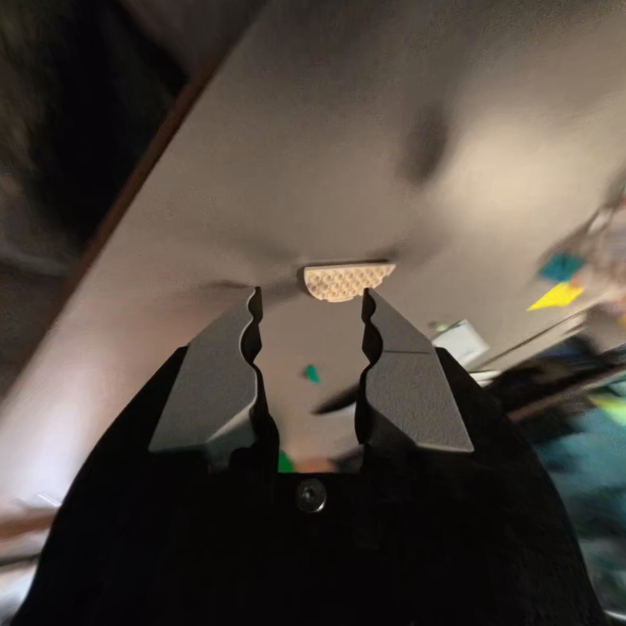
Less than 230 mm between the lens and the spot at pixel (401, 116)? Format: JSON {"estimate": true}
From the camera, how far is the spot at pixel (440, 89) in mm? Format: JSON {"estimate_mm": 104}
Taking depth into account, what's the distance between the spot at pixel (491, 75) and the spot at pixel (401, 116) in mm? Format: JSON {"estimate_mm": 39}
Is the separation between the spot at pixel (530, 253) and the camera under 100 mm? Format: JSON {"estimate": false}
